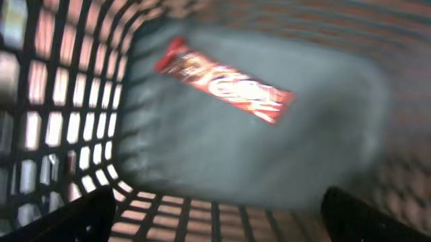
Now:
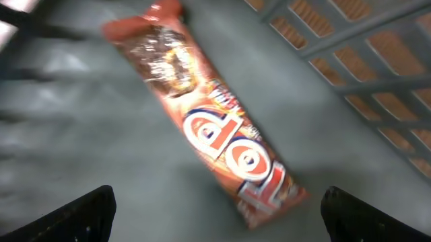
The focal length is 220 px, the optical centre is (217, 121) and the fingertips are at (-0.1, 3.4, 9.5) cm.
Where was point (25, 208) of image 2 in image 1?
[161, 172]
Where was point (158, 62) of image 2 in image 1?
[184, 69]
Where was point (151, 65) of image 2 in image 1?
[181, 72]
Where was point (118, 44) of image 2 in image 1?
[162, 72]
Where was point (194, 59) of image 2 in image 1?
[199, 58]
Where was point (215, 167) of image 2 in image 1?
[234, 101]
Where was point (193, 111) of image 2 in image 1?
[211, 81]
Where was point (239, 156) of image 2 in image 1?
[242, 90]
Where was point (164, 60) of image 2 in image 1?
[186, 66]
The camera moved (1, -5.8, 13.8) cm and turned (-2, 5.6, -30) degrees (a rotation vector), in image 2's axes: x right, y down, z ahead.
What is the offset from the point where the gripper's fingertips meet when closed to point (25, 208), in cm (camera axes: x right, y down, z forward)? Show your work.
Match in image 1: (161, 172)
Lens distortion: small
Without the rotation = (161, 172) rotated by (2, -5.6, 30) degrees = (122, 125)
Parallax in x = 122 - 25 = 97 px
Pixels from centre = 122 - 217 = -95 px
Depth = (focal length · move right - pixels from centre · move ahead) / parallax = (220 · 1 - (-95) · 13.8) / 97 = (220 - (-1311)) / 97 = 1531 / 97 = 15.8 cm
Right of the camera ≈ -14.0 cm
Down from the camera ≈ 6.3 cm
Offset = (right, down, depth) - fingertips = (-14.0, 6.3, 15.8) - (-0.1, 3.4, 9.5) = (-13.9, 2.9, 6.3) cm
Would the fingertips close on that exact spot? no
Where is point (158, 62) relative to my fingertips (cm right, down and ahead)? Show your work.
Match in image 1: (184, 69)
Lens distortion: small
Without the rotation = (184, 69) rotated by (2, -5.6, 30) degrees = (196, 45)
Parallax in x = 196 - 158 = 38 px
Pixels from centre = 196 - 217 = -21 px
Depth = (focal length · move right - pixels from centre · move ahead) / parallax = (220 · 1 - (-21) · 13.8) / 38 = (220 - (-289.8)) / 38 = 509.8 / 38 = 13.4 cm
Right of the camera = (x - centre x) · depth / focal length = (158 - 217) · 13.4 / 220 = -3.6 cm
Down from the camera = (y - centre y) · depth / focal length = (62 - 121) · 13.4 / 220 = -3.6 cm
Offset = (right, down, depth) - fingertips = (-3.6, -3.6, 13.4) - (-0.1, 3.4, 9.5) = (-3.5, -7.0, 3.9) cm
Would the fingertips close on that exact spot? no
